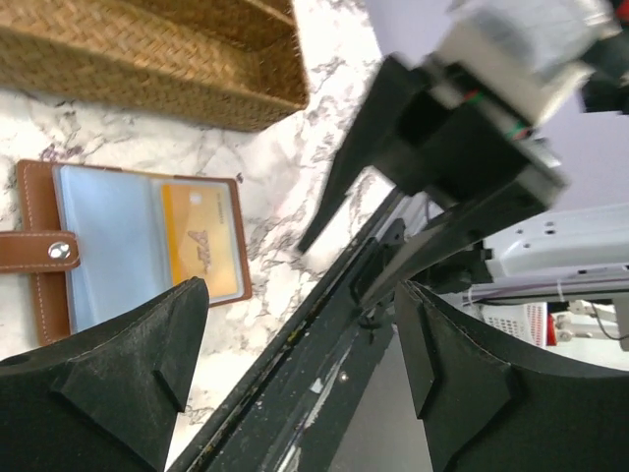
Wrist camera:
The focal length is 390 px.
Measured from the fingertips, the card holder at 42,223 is sixteen centimetres away.
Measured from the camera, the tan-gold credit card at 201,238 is twenty-nine centimetres away.
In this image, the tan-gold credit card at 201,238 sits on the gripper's left.
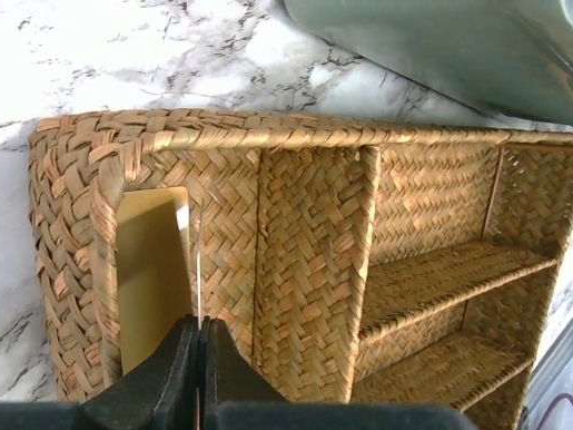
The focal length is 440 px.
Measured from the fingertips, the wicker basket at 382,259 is sixteen centimetres away.
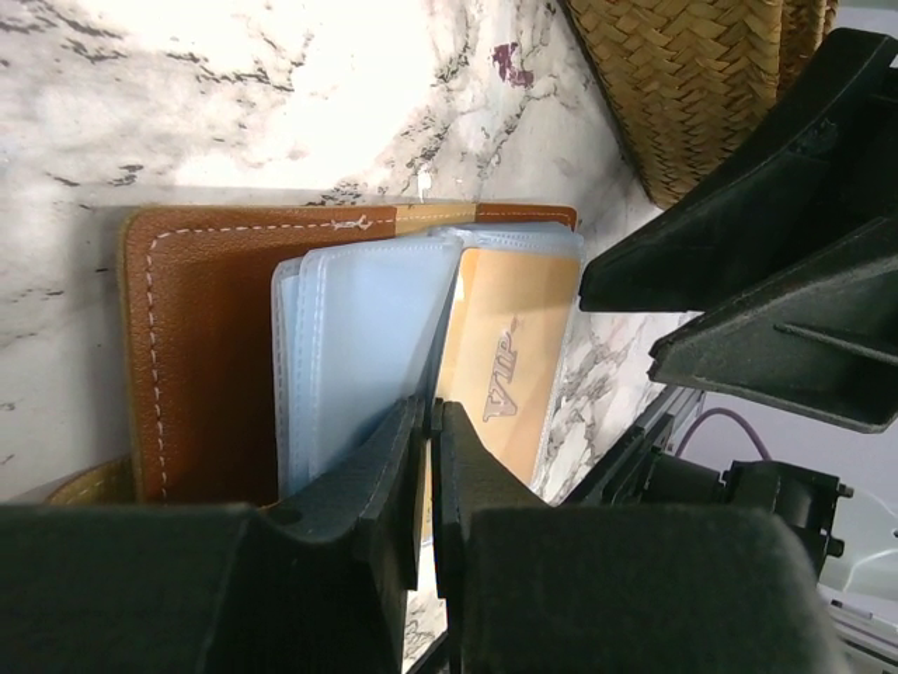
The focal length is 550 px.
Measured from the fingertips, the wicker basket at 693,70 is fourteen centimetres away.
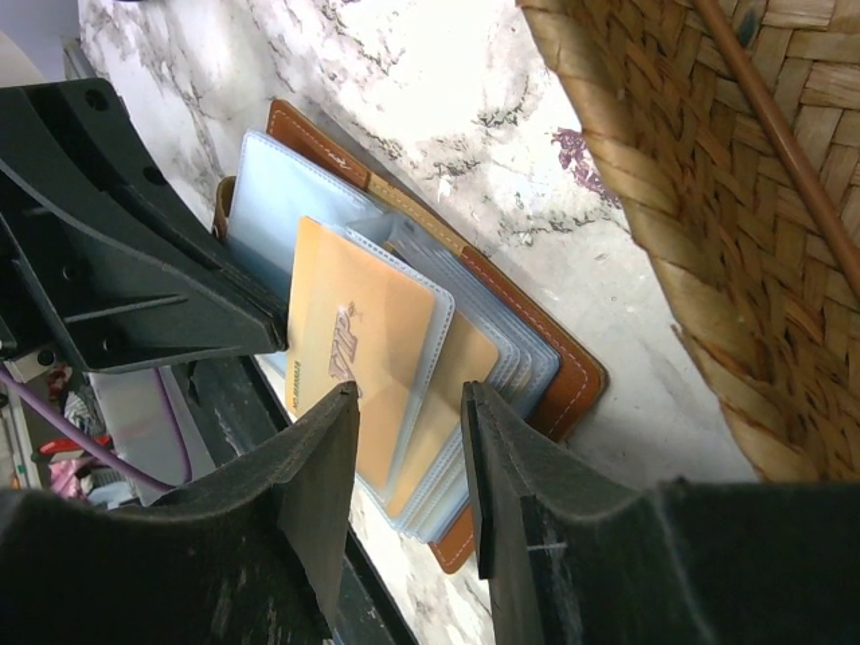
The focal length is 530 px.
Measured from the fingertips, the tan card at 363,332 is three centimetres away.
